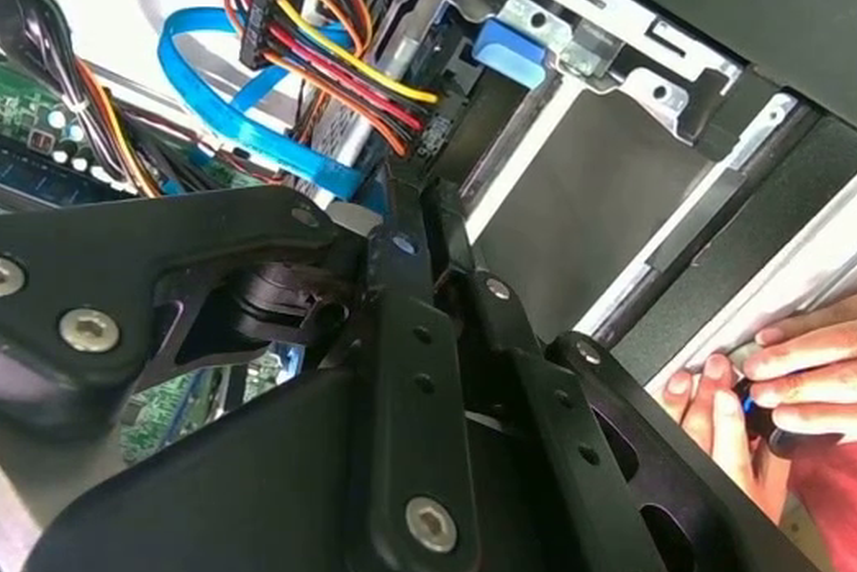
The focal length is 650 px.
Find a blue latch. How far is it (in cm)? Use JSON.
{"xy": [518, 46], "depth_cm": 14.5}
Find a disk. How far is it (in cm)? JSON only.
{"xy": [446, 95], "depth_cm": 15.2}
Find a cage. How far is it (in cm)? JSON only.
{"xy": [618, 63], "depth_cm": 15.3}
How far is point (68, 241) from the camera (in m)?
0.08
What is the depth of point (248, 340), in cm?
11.6
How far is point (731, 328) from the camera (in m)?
0.41
